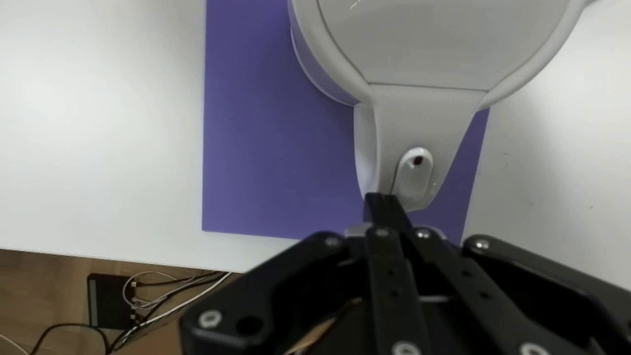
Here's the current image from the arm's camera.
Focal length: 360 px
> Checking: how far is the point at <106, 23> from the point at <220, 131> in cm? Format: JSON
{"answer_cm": 12.9}
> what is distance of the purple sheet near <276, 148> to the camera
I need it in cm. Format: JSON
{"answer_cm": 33.5}
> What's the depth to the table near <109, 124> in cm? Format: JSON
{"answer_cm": 32.7}
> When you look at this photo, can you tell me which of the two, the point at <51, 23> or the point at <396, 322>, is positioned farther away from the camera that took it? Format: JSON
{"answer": "point at <51, 23>"}
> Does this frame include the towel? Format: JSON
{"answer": false}
